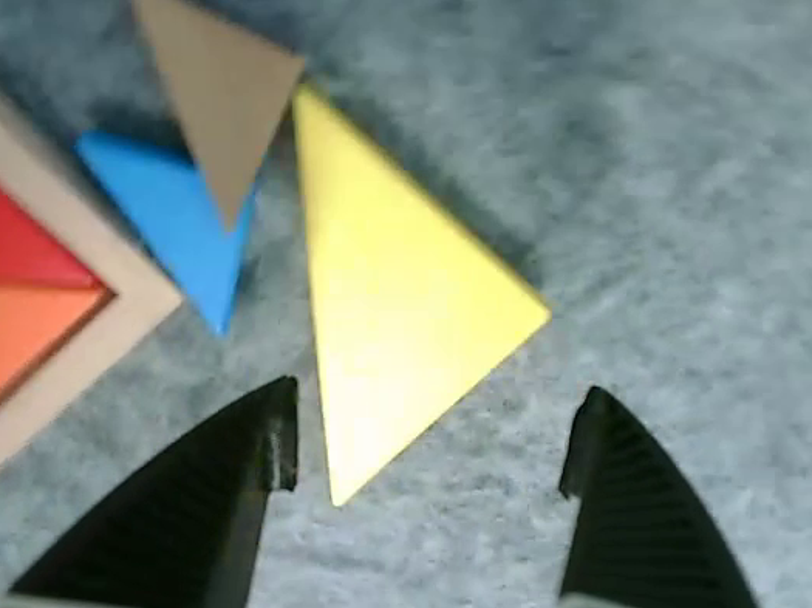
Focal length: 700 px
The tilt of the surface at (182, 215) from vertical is 89°.
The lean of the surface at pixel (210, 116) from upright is 72°.
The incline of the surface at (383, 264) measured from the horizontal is 1°.
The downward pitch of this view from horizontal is 63°.
